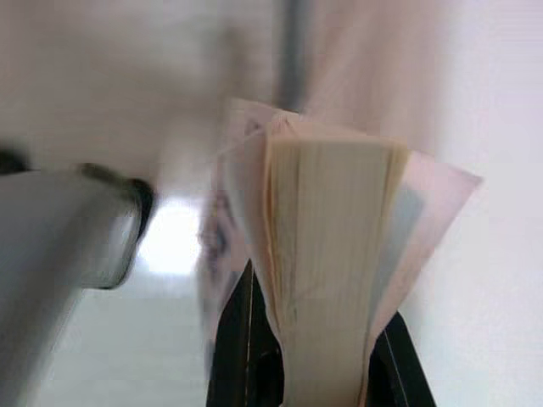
Input: Estimate the distance from the camera to the spot at pixel x=479, y=152.
Output: I'd say 17.4 cm.
Input: Given the paperback book at x=331, y=254 and the spot at pixel x=497, y=20, return the one closer to the camera.
Output: Pretty sure it's the paperback book at x=331, y=254.
Input: Distance of the spot at pixel x=313, y=208 from the lens?
Output: 6.0 cm.
